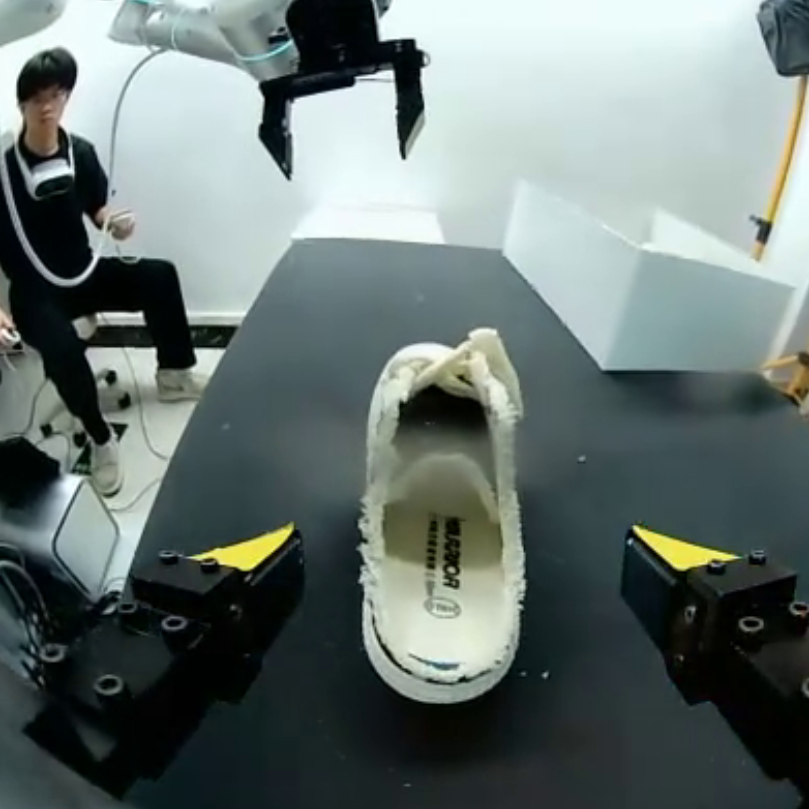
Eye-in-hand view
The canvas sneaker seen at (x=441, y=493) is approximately 7.6 cm in width.
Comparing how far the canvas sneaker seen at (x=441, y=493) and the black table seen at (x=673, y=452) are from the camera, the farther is the black table.
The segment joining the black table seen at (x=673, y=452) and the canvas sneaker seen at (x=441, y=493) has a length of 23.8 cm.
